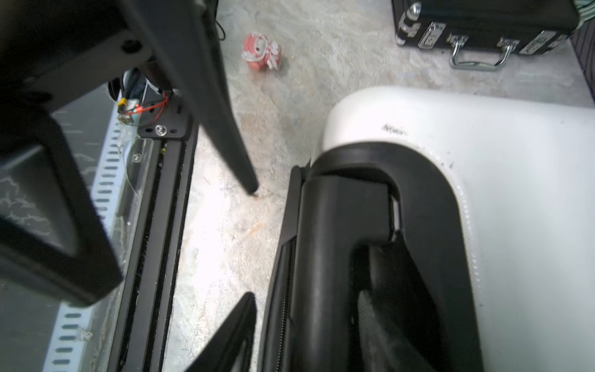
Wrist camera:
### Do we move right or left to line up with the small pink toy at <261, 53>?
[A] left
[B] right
[A]

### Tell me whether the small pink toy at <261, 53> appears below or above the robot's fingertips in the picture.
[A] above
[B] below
[A]

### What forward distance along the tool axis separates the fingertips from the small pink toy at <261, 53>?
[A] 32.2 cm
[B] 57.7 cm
[A]

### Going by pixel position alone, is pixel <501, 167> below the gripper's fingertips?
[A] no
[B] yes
[A]

